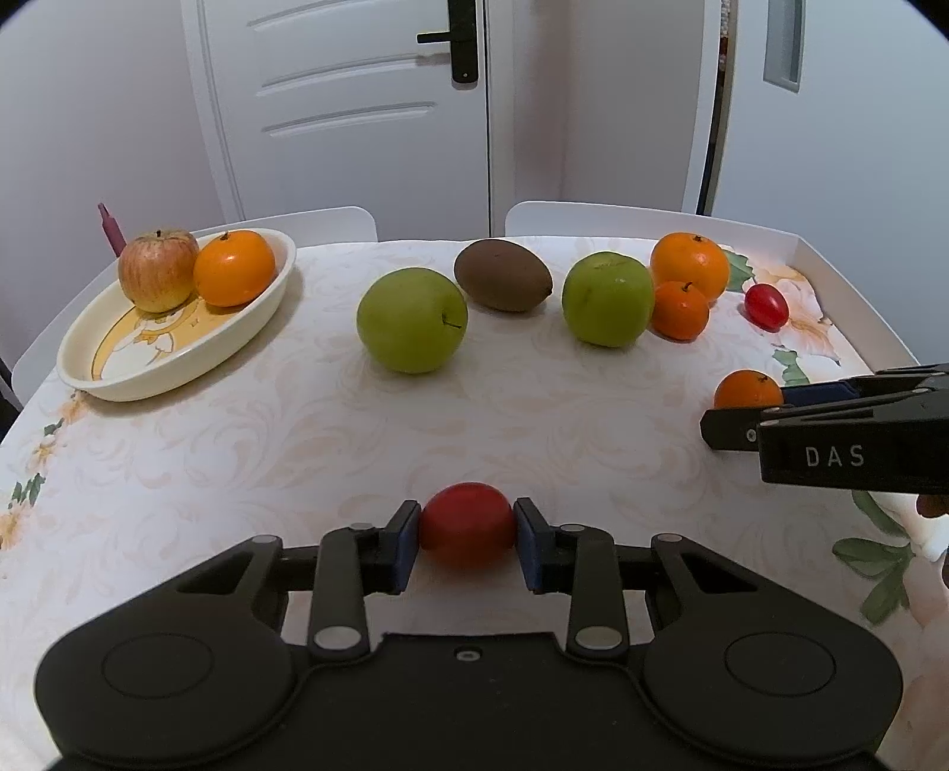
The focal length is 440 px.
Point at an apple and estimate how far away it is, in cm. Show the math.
Location: (413, 314)
Opposite edges: (378, 361), (445, 277)
Size in the image = √((445 − 378)² + (361 − 277)²) = 107 px
Actual size ≈ 5.3 cm
Depth = focal length × actual size ÷ size in the image = 440 × 5.3 ÷ 107 = 21.8 cm
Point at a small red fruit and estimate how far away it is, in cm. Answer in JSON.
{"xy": [766, 306], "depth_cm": 25.1}
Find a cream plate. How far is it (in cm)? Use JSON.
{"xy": [120, 351], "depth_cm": 25.7}
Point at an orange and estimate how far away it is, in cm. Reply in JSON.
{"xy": [235, 266], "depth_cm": 25.6}
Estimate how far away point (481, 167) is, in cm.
106.5
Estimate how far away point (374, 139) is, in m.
1.009
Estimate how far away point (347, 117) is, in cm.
96.2
